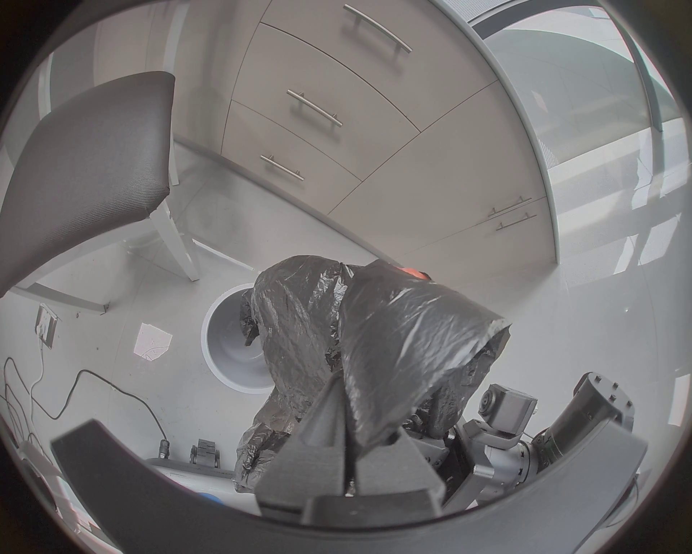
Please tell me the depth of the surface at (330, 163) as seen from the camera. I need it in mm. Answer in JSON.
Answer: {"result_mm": 494}
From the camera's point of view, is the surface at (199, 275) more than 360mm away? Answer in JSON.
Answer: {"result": true}
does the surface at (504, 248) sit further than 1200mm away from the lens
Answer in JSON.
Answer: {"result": false}
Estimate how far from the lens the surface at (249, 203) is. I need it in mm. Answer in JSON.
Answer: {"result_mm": 645}
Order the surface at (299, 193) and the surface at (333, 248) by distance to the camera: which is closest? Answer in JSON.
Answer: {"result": "surface at (299, 193)"}
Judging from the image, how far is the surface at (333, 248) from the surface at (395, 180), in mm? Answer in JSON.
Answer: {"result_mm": 415}
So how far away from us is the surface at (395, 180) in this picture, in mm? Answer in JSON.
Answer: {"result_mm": 499}
